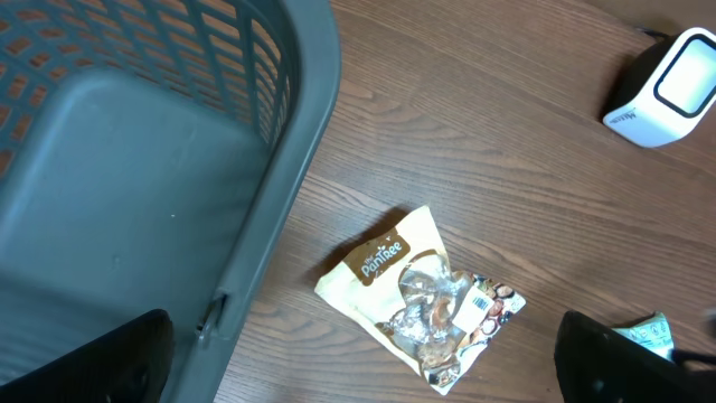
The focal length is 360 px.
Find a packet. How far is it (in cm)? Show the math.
Pixel: (431, 309)
Edge pixels: (365, 244), (485, 349)
Size in the image = sqrt((485 - 365)^2 + (349 - 244)^2) = 159 px
True size ≈ 19.6 cm
Distance = focal length * true size / size in the image = 360 * 19.6 / 159 = 44.4 cm
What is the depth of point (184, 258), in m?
0.395
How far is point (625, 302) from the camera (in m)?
0.493
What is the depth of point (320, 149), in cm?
43.8
